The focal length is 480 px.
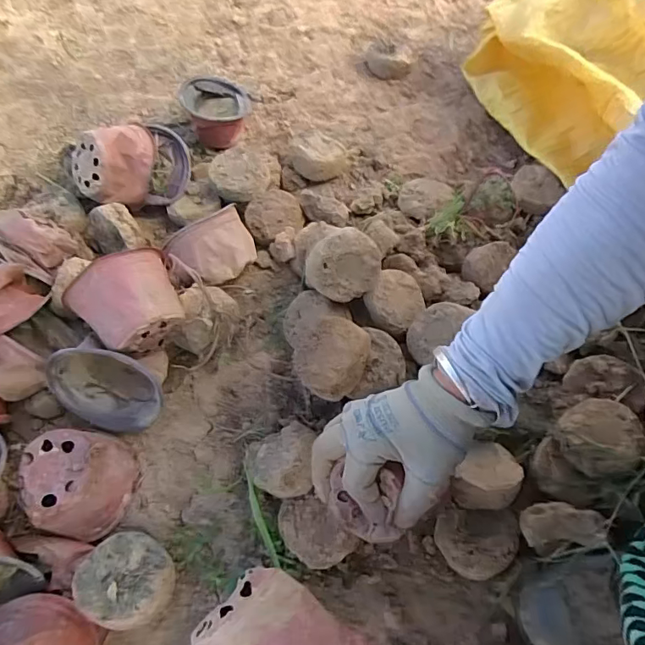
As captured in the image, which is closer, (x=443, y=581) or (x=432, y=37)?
(x=443, y=581)

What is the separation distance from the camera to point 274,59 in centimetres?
81.1

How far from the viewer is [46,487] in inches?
16.13

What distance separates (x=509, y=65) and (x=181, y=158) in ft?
1.691

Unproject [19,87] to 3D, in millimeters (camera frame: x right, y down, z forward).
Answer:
(-492, -381, 784)

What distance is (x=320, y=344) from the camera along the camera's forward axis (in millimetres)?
448

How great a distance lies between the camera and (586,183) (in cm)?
31.0

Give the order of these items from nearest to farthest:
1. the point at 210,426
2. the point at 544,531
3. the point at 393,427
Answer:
the point at 393,427, the point at 544,531, the point at 210,426

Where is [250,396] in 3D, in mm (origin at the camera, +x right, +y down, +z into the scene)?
(-77, 79, 518)

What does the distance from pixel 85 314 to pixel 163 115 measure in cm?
44.3

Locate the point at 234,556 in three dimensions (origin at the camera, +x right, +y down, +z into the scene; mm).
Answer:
(-82, 217, 448)

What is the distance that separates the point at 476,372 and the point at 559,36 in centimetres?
52.7

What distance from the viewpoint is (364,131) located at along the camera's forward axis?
2.384ft

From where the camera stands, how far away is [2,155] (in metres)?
0.706

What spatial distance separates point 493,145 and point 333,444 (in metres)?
0.573

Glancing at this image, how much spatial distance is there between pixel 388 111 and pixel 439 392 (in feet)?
1.848

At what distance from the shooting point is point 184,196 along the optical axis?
0.622 m

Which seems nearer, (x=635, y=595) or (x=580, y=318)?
(x=635, y=595)

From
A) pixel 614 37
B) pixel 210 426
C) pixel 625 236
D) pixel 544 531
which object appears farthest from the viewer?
pixel 614 37

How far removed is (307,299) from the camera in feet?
1.696

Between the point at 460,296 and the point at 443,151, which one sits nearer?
the point at 460,296

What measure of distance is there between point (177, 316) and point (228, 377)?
10.8 cm

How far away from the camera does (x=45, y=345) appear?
0.543 meters
